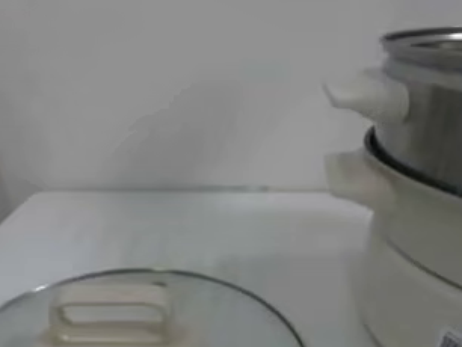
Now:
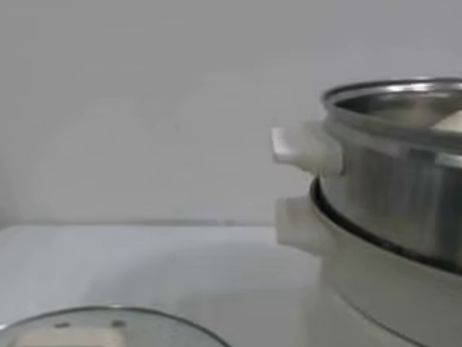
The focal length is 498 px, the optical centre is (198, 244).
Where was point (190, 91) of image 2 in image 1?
[226, 47]
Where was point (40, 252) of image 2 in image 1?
[72, 216]
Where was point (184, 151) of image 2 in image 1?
[219, 111]
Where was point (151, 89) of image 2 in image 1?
[185, 46]
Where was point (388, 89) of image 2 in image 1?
[446, 34]
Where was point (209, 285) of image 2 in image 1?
[247, 248]
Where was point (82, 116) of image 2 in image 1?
[113, 76]
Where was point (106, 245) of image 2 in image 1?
[139, 208]
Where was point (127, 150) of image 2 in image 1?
[160, 111]
